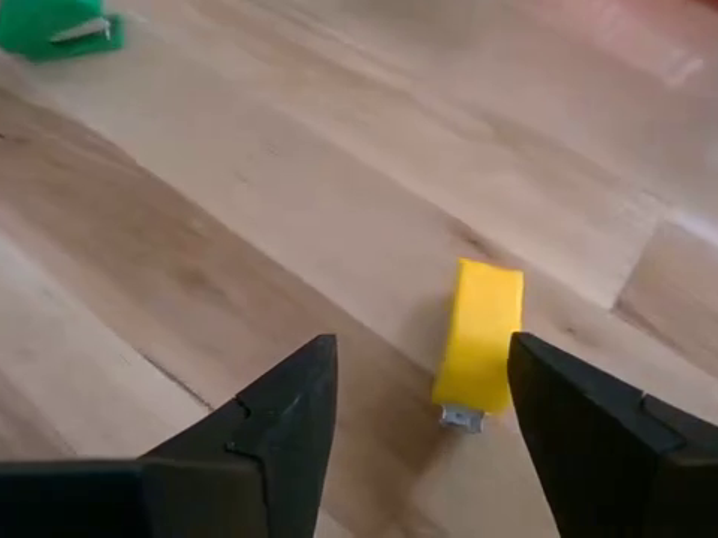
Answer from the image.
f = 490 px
How much farther off is pixel (41,56) than pixel (682,446), in inches? A rough figure will do. Format: JSON
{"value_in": 5}
How far does pixel (115,357) lie from the point of view of this shot, in inches? A rough figure will do. Format: JSON
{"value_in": 6}
depth from camera for pixel (278,79)
Report lengths in inches. A rough figure will do. Format: JSON
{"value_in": 7}
